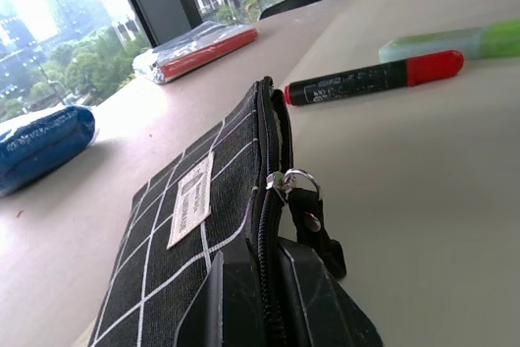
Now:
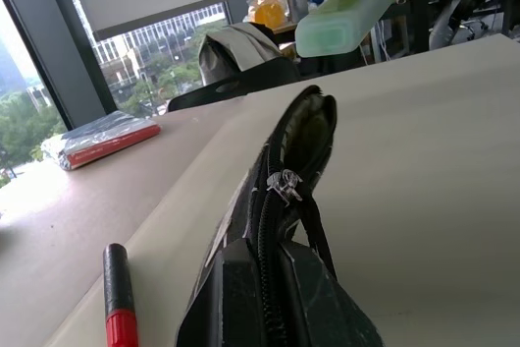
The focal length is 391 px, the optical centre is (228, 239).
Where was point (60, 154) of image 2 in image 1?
[153, 67]
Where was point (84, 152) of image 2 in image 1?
[178, 63]
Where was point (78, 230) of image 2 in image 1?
[178, 136]
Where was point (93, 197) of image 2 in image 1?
[191, 105]
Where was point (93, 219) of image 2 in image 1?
[193, 125]
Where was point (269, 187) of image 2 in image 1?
on the gripper
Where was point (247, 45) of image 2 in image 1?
out of view
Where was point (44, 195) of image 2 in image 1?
[140, 109]
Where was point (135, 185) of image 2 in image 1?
[236, 89]
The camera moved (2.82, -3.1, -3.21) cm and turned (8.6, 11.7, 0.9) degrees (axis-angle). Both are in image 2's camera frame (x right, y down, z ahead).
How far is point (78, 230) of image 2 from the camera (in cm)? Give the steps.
In image 1: (178, 136)
Lens distortion: small
With the camera's turn undone = (178, 136) rotated by (-8.6, -11.7, -0.9) degrees = (95, 195)
Parallax in y = 195 - 230 = -35 px
Pixels from centre = 195 - 239 = -44 px
Depth = (focal length * move down - pixels from centre * move ahead) / parallax = (391 * (-3.1) - (-44) * (-3.21)) / (-35) = (-1212.1 - 141.24) / (-35) = -1353.34 / (-35) = 38.7 cm
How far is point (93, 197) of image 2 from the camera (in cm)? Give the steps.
In image 1: (191, 105)
Lens distortion: small
With the camera's turn undone = (191, 105) rotated by (-8.6, -11.7, -0.9) degrees = (109, 165)
Parallax in y = 165 - 197 = -32 px
Pixels from centre = 165 - 239 = -74 px
Depth = (focal length * move down - pixels from centre * move ahead) / parallax = (391 * (-3.1) - (-74) * (-3.21)) / (-32) = (-1212.1 - 237.54) / (-32) = -1449.64 / (-32) = 45.3 cm
